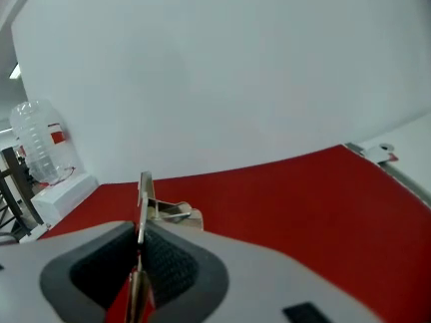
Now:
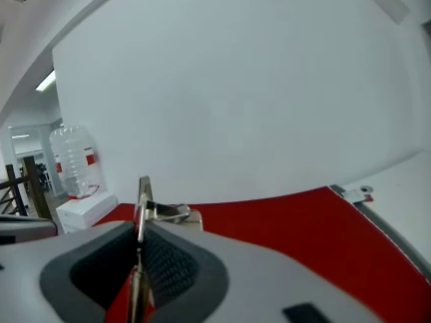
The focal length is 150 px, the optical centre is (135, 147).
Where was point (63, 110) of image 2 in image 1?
[27, 89]
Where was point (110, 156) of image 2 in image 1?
[82, 132]
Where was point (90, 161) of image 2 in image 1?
[57, 140]
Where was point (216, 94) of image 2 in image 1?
[198, 33]
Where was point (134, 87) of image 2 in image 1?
[96, 43]
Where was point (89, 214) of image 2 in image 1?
[62, 202]
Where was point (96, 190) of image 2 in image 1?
[71, 173]
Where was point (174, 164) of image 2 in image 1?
[154, 130]
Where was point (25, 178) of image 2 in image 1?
[7, 172]
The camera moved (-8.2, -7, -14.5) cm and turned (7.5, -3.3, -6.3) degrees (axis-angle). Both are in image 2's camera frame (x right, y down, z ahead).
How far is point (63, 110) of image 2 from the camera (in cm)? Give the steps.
Same point in image 1: (27, 89)
Lens distortion: too large to triangulate
Depth by eye: about 114.0 cm
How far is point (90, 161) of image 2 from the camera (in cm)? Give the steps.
Same point in image 1: (57, 140)
Lens distortion: too large to triangulate
Depth by eye: about 89.2 cm
